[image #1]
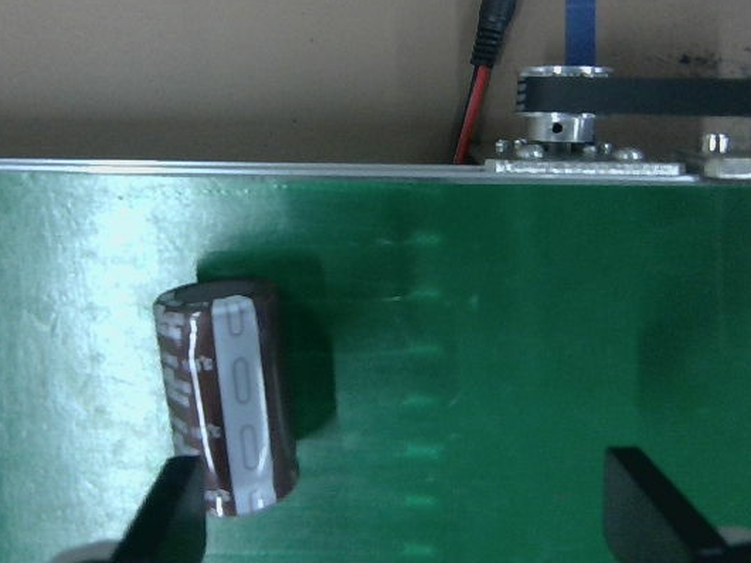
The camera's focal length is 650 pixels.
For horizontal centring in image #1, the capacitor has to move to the right.
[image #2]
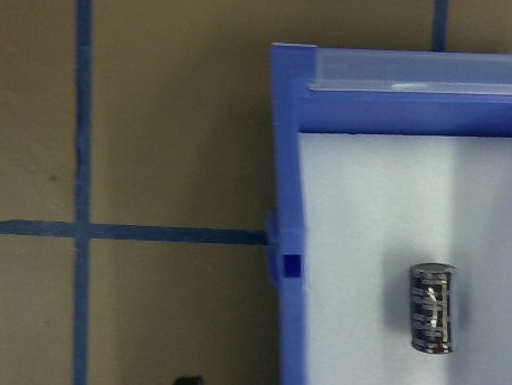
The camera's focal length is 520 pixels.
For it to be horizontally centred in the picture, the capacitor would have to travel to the left.
